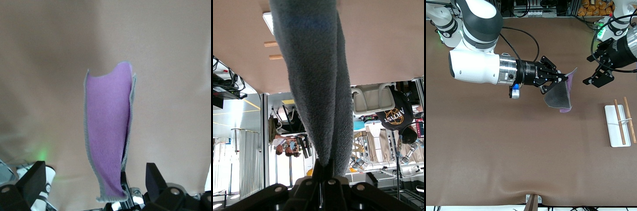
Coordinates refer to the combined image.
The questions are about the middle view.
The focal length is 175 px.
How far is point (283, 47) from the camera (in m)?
0.158
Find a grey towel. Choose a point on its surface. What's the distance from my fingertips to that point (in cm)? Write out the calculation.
Where the fingertips would meet: pixel (325, 167), depth ≈ 16.4 cm
Grey towel: pixel (315, 84), depth ≈ 15.1 cm
Forward = object depth - fingertip depth = 15.1 - 16.4 = -1.3 cm
Right of the fingertips ≈ -0.8 cm
Down from the fingertips ≈ -7.6 cm
Distance = √(forward² + right² + down²) = √((-1.3)² + (-0.8)² + (-7.6)²) = 7.8 cm
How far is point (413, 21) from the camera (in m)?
0.653
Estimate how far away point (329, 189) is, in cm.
10.7
